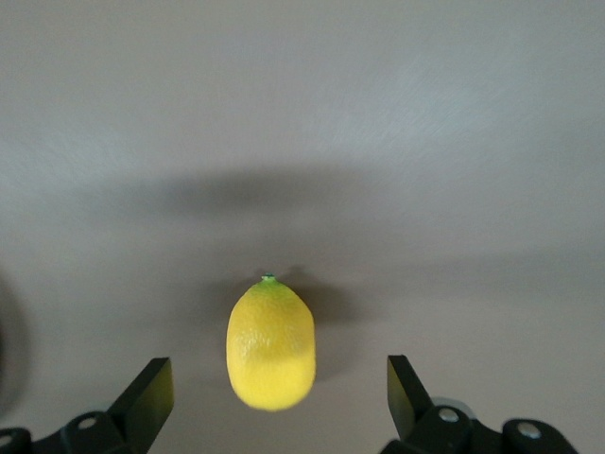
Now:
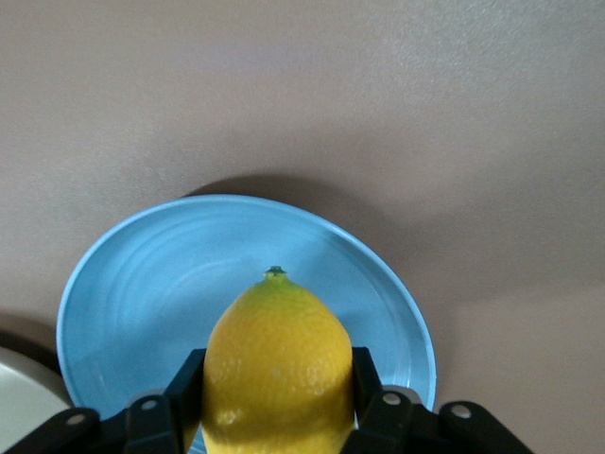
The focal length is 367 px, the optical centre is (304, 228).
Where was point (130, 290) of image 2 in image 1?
out of view
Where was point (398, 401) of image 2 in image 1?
on the gripper
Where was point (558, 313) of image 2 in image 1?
[96, 351]
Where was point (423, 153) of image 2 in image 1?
[22, 233]
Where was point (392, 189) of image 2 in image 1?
[4, 248]
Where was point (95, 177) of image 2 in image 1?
out of view
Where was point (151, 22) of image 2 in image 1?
out of view
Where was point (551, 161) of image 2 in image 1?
[89, 257]
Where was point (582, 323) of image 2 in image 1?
[109, 361]
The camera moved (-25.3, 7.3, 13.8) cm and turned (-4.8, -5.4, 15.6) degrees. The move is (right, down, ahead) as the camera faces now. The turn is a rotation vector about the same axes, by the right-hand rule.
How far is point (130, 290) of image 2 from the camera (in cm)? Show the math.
Match in image 1: out of view, so can't triangulate
Depth by eye ≈ 21.2 cm
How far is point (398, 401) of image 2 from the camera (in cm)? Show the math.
Match in image 1: it moves with the camera, so can't triangulate
Depth by eye ≈ 11.1 cm
